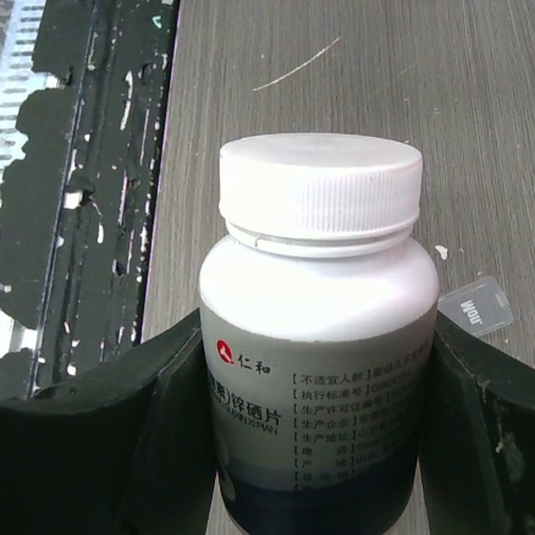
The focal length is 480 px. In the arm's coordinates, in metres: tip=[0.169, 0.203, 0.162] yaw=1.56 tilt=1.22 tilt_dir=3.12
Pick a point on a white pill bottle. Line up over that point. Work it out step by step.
White pill bottle: at (320, 287)
Spot straight below the gripper: (318, 304)
Error right in the picture ≈ -0.001 m
Error up in the picture ≈ -0.011 m, after correcting for the viewing angle (in raw pixels, the point is above the landing spot)
Picture right, in the arm's axes = (cos(yaw), sin(yaw)) = (cos(1.56), sin(1.56)) = (0.011, 1.000)
Picture up, in the arm's axes = (-sin(yaw), cos(yaw)) = (-1.000, 0.011)
Move = error right · picture right + error up · picture up = -0.001 · (0.011, 1.000) + (-0.011) · (-1.000, 0.011) = (0.011, -0.001) m
Goal = tip + move = (0.169, 0.203) + (0.011, -0.001) = (0.180, 0.202) m
Distance to move = √(0.011² + (-0.001)²) = 0.011 m
Already lined up (within 0.02 m)? 0.011 < 0.02, so yes
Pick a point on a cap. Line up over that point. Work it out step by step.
Cap: at (320, 187)
Spot straight below the gripper: (318, 304)
Error right in the picture ≈ -0.001 m
Error up in the picture ≈ 0.005 m
Picture right, in the arm's axes = (cos(yaw), sin(yaw)) = (cos(1.56), sin(1.56)) = (0.011, 1.000)
Picture up, in the arm's axes = (-sin(yaw), cos(yaw)) = (-1.000, 0.011)
Move = error right · picture right + error up · picture up = -0.001 · (0.011, 1.000) + 0.005 · (-1.000, 0.011) = (-0.005, -0.001) m
Goal = tip + move = (0.169, 0.203) + (-0.005, -0.001) = (0.164, 0.202) m
Distance to move = √((-0.005)² + (-0.001)²) = 0.005 m
Already lined up (within 0.02 m)? 0.005 < 0.02, so yes
